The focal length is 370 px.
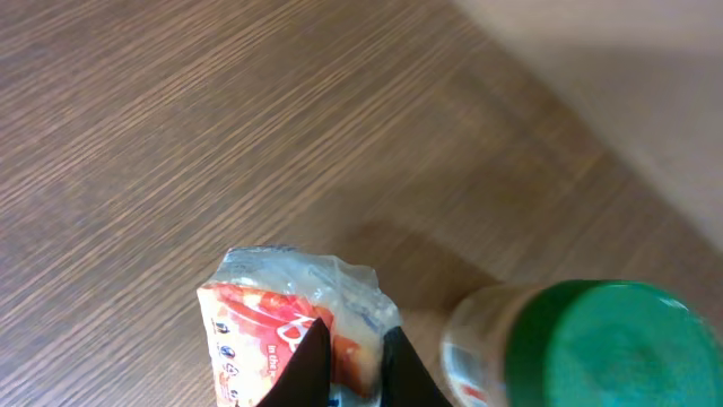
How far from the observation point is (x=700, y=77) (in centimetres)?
18.6

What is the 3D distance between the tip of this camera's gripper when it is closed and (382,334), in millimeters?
15

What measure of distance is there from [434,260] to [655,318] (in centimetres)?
9.9

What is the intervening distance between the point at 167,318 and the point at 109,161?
0.084m

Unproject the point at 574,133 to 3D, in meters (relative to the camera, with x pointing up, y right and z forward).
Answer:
(0.044, 0.141, 0.236)

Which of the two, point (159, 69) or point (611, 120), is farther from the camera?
point (611, 120)

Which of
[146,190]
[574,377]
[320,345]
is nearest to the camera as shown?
[320,345]

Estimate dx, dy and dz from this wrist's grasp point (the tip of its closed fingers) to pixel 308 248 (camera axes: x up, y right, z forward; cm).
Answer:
(1.1, -2.5, 9.4)

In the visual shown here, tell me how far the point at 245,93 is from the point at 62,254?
119 mm

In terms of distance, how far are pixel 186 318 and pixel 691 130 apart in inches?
11.25

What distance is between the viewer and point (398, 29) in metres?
0.233

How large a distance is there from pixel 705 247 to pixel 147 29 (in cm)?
36.3

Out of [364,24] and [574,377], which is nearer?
[574,377]

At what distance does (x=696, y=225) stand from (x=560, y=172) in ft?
0.320

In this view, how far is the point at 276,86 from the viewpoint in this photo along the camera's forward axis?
0.208 meters

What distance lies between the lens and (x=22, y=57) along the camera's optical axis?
18.8cm

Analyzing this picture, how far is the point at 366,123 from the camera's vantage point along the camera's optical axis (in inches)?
8.35

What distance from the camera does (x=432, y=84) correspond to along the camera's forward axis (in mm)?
227

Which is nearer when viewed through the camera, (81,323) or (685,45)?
(81,323)

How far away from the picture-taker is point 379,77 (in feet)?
0.726

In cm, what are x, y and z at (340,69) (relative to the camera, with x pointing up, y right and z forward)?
(7.9, -1.0, 21.8)

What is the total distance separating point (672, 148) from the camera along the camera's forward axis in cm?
21.7

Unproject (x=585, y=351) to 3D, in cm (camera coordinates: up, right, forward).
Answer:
(-4.5, 7.0, 11.1)

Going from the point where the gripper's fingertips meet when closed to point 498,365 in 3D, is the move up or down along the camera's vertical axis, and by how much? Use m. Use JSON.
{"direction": "down", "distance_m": 0.023}

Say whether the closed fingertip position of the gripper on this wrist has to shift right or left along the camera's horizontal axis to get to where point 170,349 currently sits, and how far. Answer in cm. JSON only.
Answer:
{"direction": "left", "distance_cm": 8.6}

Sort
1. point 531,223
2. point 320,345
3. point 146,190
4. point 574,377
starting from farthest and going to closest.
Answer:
point 531,223 > point 146,190 > point 574,377 > point 320,345

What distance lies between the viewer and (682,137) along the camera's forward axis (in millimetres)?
209
